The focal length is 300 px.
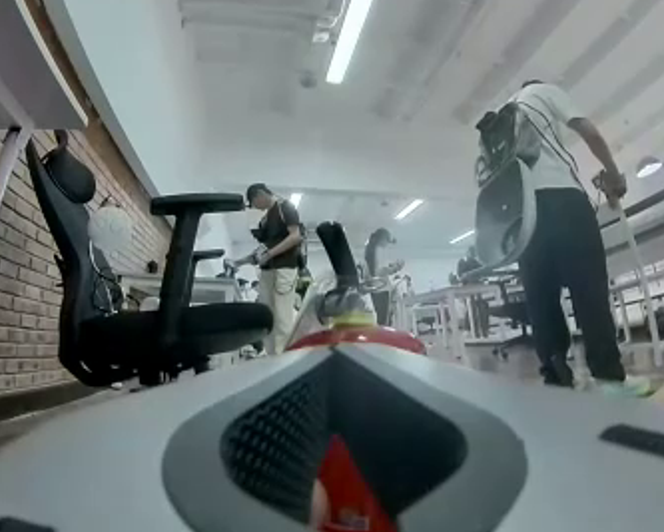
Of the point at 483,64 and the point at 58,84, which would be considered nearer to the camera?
the point at 58,84

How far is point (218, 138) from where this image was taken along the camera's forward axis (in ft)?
12.392

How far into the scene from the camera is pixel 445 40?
2.544m

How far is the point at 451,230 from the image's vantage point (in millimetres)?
5519

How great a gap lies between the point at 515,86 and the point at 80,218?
4.571m

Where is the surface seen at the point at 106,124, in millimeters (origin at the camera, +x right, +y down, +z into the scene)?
(-1241, -709, 1291)

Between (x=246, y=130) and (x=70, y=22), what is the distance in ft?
10.400

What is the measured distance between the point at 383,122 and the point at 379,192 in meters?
1.195

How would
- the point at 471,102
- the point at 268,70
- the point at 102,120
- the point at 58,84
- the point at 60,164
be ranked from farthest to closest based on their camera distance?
the point at 471,102
the point at 268,70
the point at 102,120
the point at 60,164
the point at 58,84

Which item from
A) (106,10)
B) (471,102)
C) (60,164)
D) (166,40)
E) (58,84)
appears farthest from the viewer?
(471,102)

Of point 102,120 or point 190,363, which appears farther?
point 102,120

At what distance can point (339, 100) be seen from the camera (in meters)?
3.376

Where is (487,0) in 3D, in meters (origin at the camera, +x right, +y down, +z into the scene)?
(1.510, -2.412, 1.948)

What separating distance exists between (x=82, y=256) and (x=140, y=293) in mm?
1420

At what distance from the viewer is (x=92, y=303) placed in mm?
691

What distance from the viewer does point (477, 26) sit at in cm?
231.6

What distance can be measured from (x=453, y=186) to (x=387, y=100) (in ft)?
7.115

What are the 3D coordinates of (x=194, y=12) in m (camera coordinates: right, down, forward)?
(-1.188, -2.058, 1.823)

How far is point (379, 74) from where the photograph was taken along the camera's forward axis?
9.843 ft

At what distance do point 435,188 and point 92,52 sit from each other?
195.84 inches

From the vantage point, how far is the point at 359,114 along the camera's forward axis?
3.656 meters

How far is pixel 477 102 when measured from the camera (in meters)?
3.484

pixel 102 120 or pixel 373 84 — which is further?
pixel 373 84
